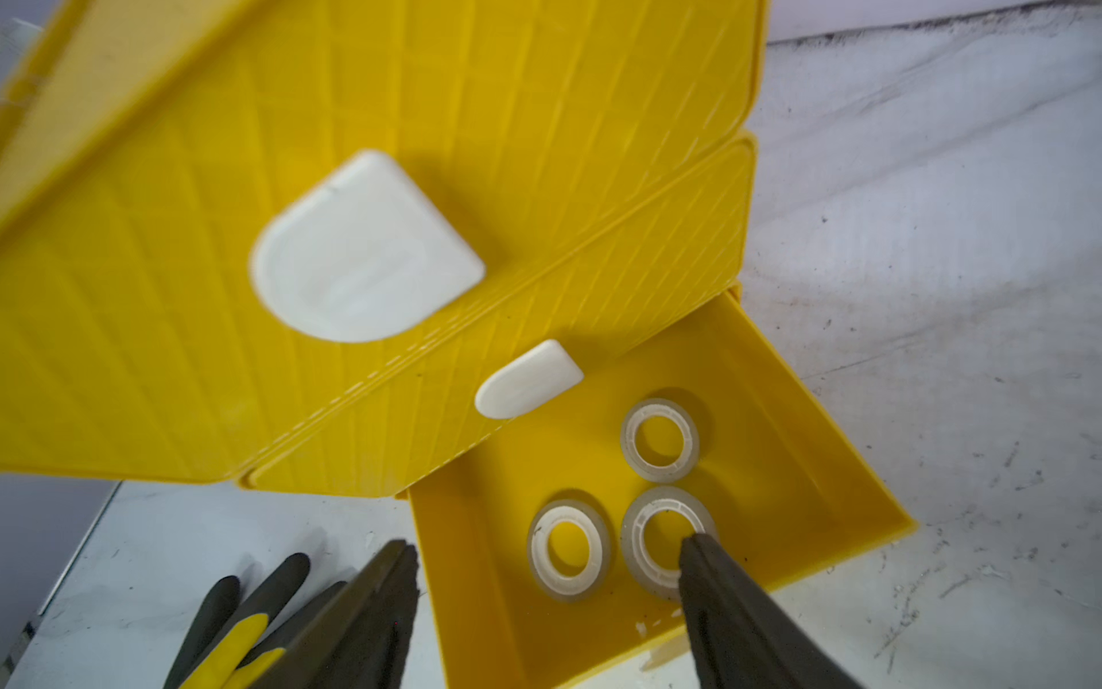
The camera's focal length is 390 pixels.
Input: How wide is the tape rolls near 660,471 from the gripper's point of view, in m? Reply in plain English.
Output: The breadth of the tape rolls near 660,471 is about 0.041 meters.
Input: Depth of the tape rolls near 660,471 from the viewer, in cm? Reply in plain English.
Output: The tape rolls near 660,471 is at a depth of 20.7 centimeters.
